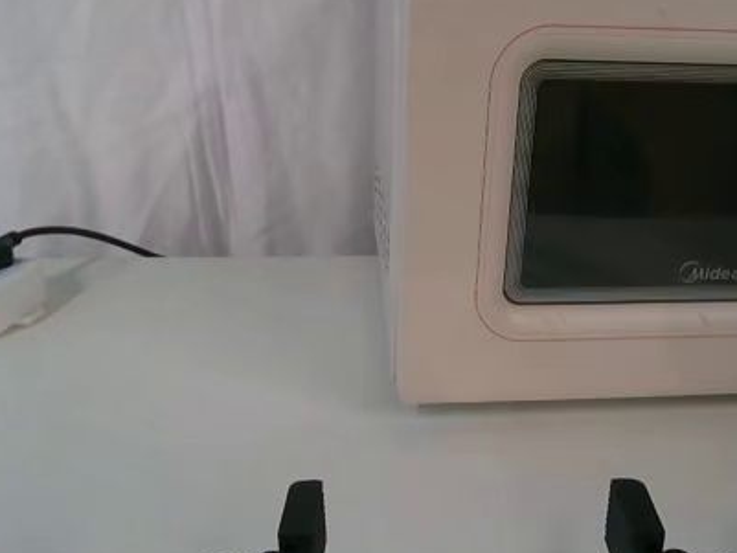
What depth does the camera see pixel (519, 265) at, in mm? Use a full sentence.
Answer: Relative to the camera, pixel (519, 265) sits at a depth of 368 millimeters.
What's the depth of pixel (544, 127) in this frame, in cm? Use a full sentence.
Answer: Seen from the camera, pixel (544, 127) lies at a depth of 33.8 centimeters.
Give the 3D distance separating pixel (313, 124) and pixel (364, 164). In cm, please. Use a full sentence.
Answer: distance from pixel (313, 124) to pixel (364, 164) is roughly 6.0 centimeters
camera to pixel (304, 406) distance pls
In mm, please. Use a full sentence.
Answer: From the lens, pixel (304, 406) is about 421 millimeters away.
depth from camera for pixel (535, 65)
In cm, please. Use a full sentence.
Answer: Pixel (535, 65) has a depth from the camera of 32.3 centimeters.
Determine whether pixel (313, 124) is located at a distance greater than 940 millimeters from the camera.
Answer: No
